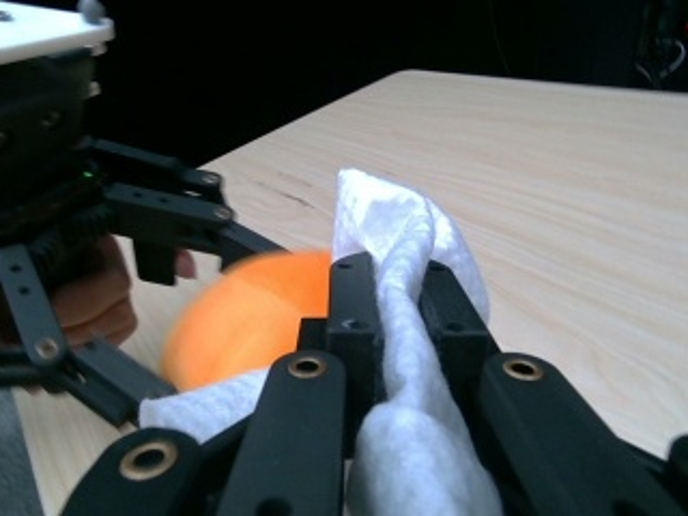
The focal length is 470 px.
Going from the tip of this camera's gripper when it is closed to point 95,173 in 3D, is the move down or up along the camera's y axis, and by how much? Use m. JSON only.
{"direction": "up", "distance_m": 0.040}

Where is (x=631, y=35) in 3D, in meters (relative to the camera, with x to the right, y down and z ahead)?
(0.858, -0.666, 1.397)

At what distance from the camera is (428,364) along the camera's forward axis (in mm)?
77

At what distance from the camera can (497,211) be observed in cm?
35.9

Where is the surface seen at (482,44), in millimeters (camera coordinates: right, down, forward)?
(407, -629, 1373)

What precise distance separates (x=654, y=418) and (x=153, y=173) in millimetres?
242

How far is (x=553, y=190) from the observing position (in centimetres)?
36.6

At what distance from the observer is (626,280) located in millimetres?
274

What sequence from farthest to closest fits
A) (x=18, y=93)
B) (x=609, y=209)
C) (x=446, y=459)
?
(x=609, y=209)
(x=18, y=93)
(x=446, y=459)

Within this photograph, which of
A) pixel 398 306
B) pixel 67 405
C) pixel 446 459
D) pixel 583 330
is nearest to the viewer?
pixel 446 459

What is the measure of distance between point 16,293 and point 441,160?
0.376 metres

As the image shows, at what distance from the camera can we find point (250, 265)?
15.8 cm

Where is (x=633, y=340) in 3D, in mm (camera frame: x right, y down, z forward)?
(148, 43, 240)

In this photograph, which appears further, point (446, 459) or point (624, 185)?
point (624, 185)

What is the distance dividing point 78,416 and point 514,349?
0.840 feet

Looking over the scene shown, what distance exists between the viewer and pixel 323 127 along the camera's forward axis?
1.908 ft

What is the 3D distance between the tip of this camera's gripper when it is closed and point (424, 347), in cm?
3.4

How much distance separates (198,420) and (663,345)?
23.9 centimetres

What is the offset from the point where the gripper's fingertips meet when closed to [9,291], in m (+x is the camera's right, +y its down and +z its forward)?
(-0.110, 0.004, 0.028)

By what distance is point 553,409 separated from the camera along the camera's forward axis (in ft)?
0.200

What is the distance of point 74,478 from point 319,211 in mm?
261

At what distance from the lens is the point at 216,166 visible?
551mm

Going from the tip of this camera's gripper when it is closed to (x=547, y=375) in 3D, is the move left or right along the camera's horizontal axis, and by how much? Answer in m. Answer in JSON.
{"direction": "right", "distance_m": 0.022}

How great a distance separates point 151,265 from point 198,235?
0.040 m

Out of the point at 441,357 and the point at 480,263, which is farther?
the point at 480,263

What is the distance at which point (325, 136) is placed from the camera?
55.4cm
